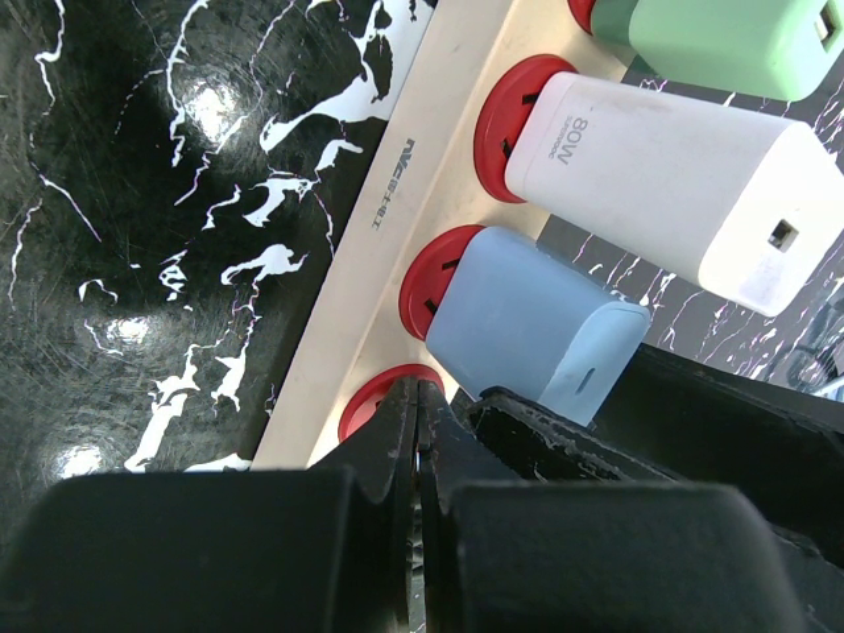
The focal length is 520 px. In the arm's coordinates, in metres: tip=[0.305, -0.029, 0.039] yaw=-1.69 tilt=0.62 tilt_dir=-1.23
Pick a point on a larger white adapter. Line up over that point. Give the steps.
Larger white adapter: pixel (722, 194)
Where the gripper would land: (361, 327)
Error right in the picture ≈ 0.032 m
Error up in the picture ≈ 0.068 m
Picture right, in the arm's axes = (cos(yaw), sin(yaw)) = (cos(-1.69), sin(-1.69)) = (-0.119, -0.993)
Picture up, in the arm's axes = (-sin(yaw), cos(yaw)) = (0.993, -0.119)
Move = error right × picture right + error up × picture up = 0.032 × (-0.119, -0.993) + 0.068 × (0.993, -0.119) = (0.064, -0.040) m
New position = tip + move = (0.305, -0.029) + (0.064, -0.040) = (0.369, -0.069) m
Distance to move = √(0.064² + (-0.040)²) = 0.075 m
Already lined up (within 0.02 m)? 0.075 ≥ 0.02, so no
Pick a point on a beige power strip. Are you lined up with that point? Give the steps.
Beige power strip: pixel (356, 339)
Where the gripper would land: (361, 327)
Error right in the picture ≈ -0.013 m
Error up in the picture ≈ 0.017 m (measured parallel to the ground, though from here the point appears below the landing spot)
Picture right, in the arm's axes = (cos(yaw), sin(yaw)) = (cos(-1.69), sin(-1.69)) = (-0.119, -0.993)
Picture up, in the arm's axes = (-sin(yaw), cos(yaw)) = (0.993, -0.119)
Move = error right × picture right + error up × picture up = -0.013 × (-0.119, -0.993) + 0.017 × (0.993, -0.119) = (0.018, 0.011) m
New position = tip + move = (0.305, -0.029) + (0.018, 0.011) = (0.323, -0.018) m
Distance to move = √(0.018² + 0.011²) = 0.021 m
Lined up (within 0.02 m)? 0.021 ≥ 0.02, so no
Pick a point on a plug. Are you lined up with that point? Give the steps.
Plug: pixel (772, 49)
Where the gripper would land: (361, 327)
Error right in the picture ≈ 0.052 m
Error up in the picture ≈ 0.090 m
Picture right, in the arm's axes = (cos(yaw), sin(yaw)) = (cos(-1.69), sin(-1.69)) = (-0.119, -0.993)
Picture up, in the arm's axes = (-sin(yaw), cos(yaw)) = (0.993, -0.119)
Move = error right × picture right + error up × picture up = 0.052 × (-0.119, -0.993) + 0.090 × (0.993, -0.119) = (0.083, -0.062) m
New position = tip + move = (0.305, -0.029) + (0.083, -0.062) = (0.388, -0.091) m
Distance to move = √(0.083² + (-0.062)²) = 0.104 m
Lined up (within 0.02 m)? 0.104 ≥ 0.02, so no
